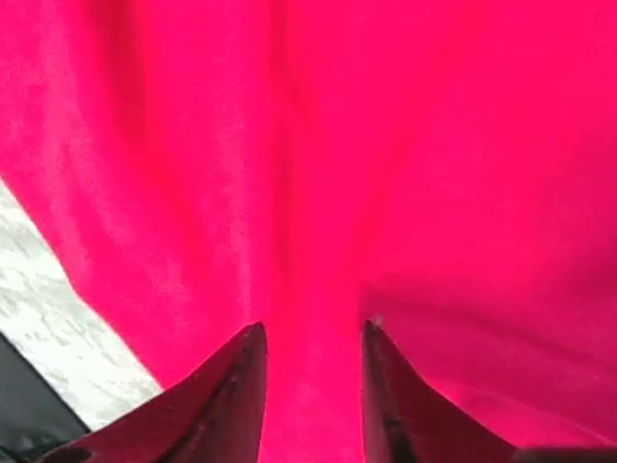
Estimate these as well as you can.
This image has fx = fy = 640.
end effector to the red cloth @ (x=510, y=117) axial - 0.038 meters
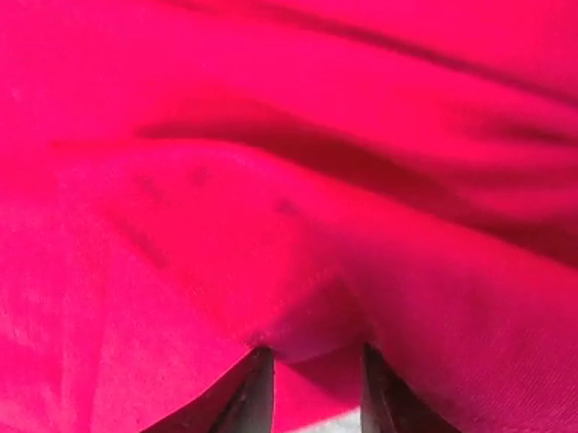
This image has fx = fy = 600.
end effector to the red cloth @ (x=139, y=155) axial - 0.022 meters
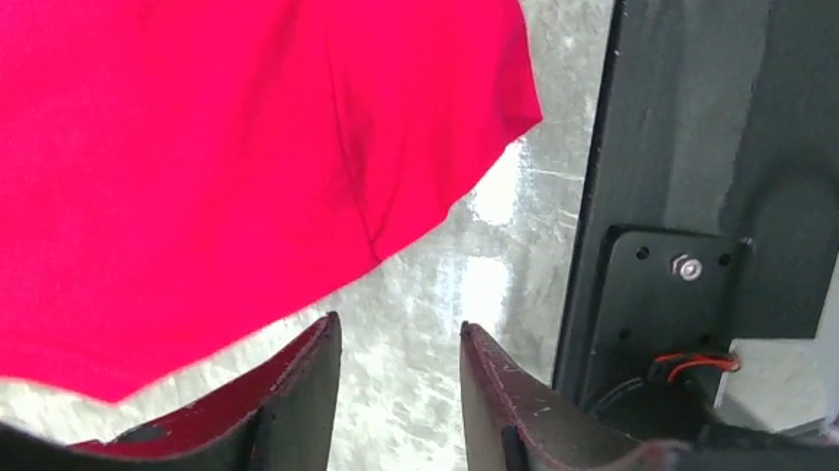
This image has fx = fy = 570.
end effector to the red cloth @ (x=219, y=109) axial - 0.118 meters
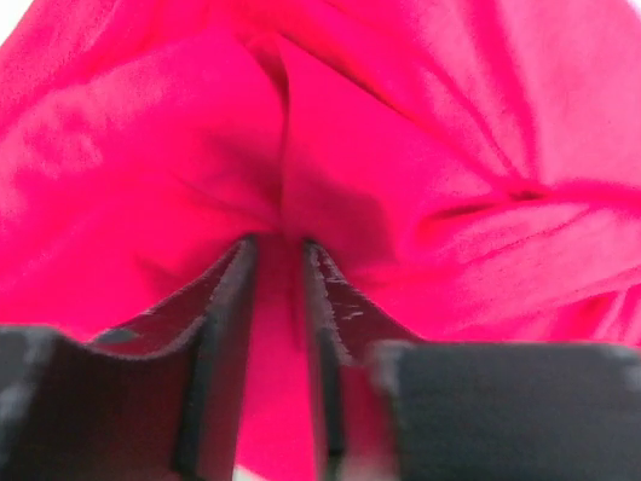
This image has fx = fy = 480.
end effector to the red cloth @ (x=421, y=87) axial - 0.029 meters
